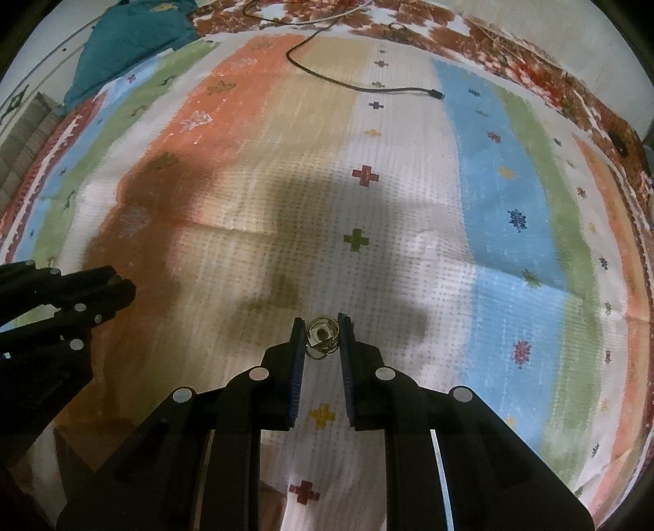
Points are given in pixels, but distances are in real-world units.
The distance of point 245,325 from point 254,300 is about 0.7 inches.
Looking through the camera, point 461,239 is about 6.4 inches away.
The estimated distance from point 461,239 to point 484,347 is 3.1 inches.
The real-world distance between point 195,370 and point 496,367 is approximately 7.8 inches.
Point 195,370 is at a depth of 5.3 inches.
